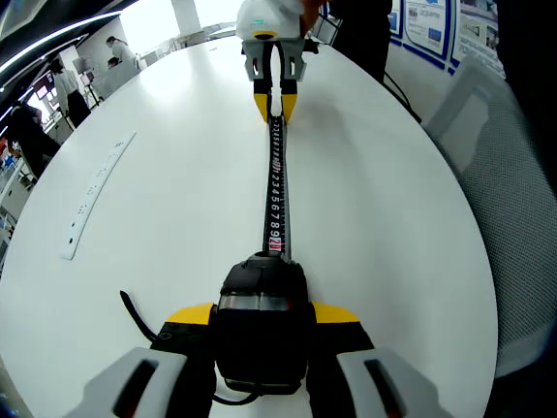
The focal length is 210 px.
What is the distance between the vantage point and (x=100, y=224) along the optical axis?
208 millimetres

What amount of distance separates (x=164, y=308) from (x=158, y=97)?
57.2cm

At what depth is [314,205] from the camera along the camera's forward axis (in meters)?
0.20

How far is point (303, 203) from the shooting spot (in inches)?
8.10

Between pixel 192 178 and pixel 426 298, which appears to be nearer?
pixel 426 298

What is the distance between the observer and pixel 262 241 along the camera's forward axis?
0.604 ft

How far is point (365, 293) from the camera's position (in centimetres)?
15.1

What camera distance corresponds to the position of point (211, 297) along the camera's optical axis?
0.16 m

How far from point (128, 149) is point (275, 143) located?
291 millimetres

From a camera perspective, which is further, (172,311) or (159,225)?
(159,225)

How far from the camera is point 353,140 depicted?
0.26 m

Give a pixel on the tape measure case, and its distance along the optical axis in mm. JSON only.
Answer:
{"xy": [263, 309], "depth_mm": 76}

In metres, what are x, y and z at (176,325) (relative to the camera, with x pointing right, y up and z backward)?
(-0.045, -0.052, -0.073)

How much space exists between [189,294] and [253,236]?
0.08 metres

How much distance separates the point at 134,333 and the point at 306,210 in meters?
0.21

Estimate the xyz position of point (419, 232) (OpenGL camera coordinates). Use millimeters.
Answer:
(149, -24, -176)

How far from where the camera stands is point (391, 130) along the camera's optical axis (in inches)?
10.90
